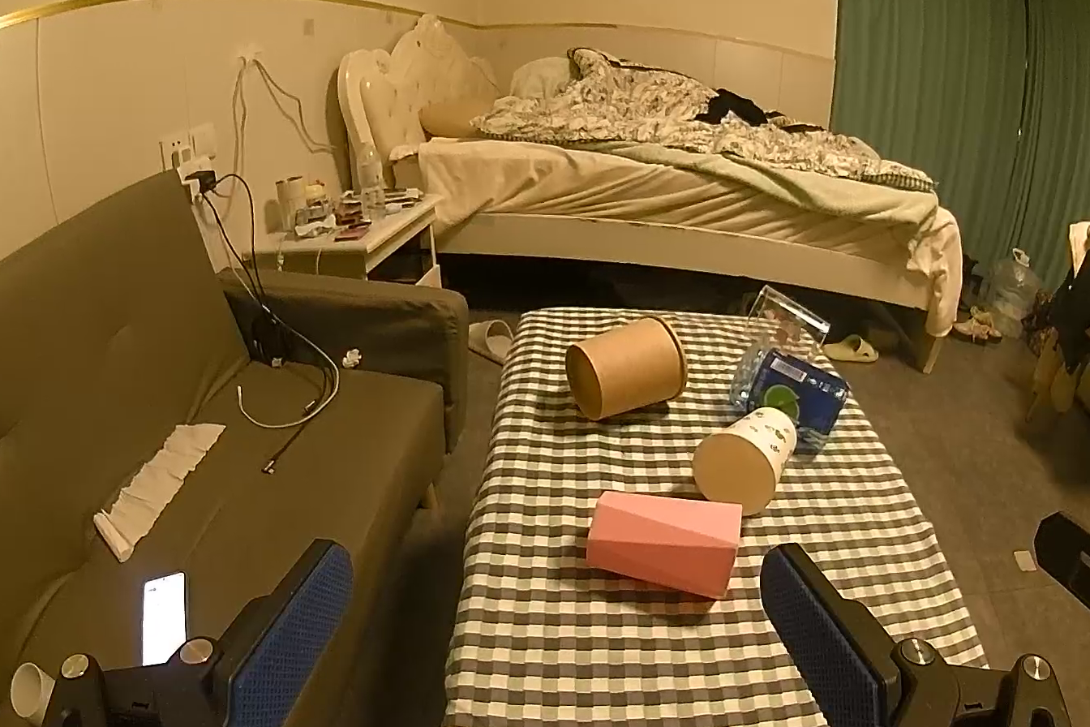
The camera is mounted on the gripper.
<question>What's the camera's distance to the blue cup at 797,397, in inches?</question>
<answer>Around 16.6 in.</answer>
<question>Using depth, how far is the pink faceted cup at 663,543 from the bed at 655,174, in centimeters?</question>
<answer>Around 131.5 cm.</answer>
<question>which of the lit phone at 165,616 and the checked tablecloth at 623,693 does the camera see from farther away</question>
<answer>The lit phone.</answer>
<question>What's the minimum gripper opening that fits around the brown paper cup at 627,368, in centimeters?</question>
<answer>Around 7.9 cm.</answer>
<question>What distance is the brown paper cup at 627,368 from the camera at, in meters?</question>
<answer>Around 0.432 m.</answer>
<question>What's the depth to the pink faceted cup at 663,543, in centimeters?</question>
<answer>Around 29.6 cm.</answer>
